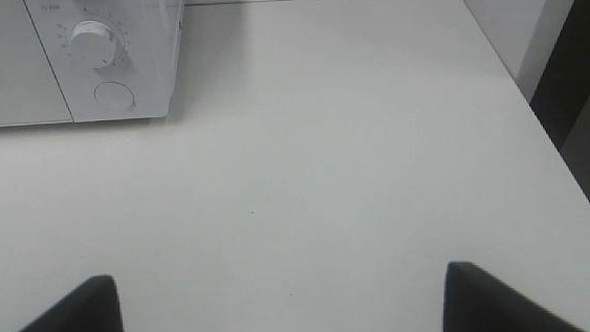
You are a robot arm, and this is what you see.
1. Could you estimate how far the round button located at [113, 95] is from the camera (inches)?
19.6 inches
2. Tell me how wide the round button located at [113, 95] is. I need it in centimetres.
3.6 centimetres
